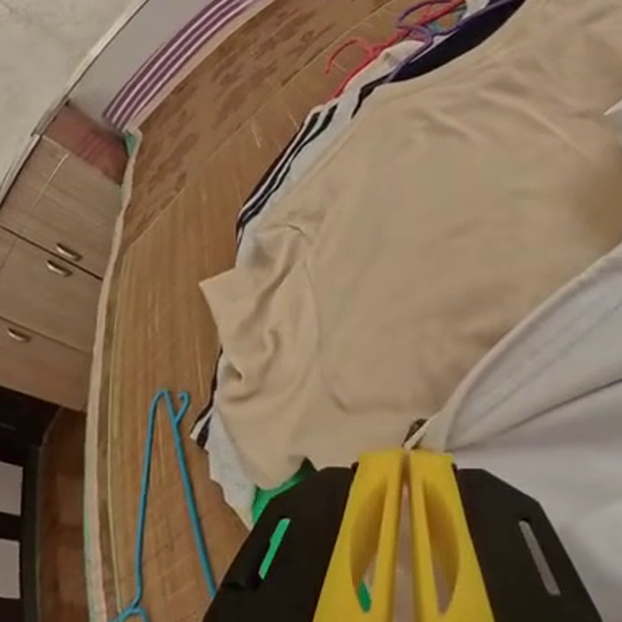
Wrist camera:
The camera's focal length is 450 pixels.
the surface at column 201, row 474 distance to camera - 0.49 m
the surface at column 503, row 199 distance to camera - 0.28 m
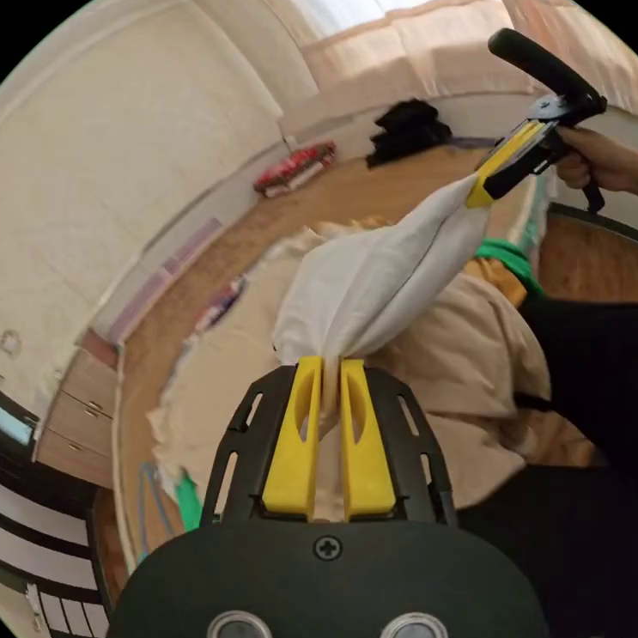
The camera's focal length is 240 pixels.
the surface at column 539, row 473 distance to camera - 0.14 m
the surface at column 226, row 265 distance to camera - 1.23 m
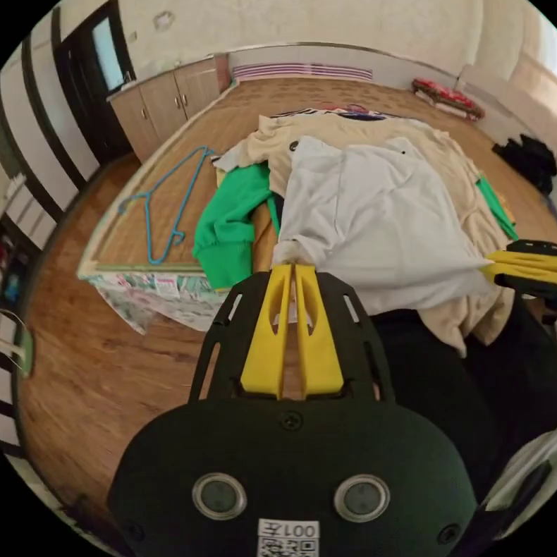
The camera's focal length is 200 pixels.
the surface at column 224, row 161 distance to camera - 0.44 m
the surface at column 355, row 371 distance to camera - 0.06 m
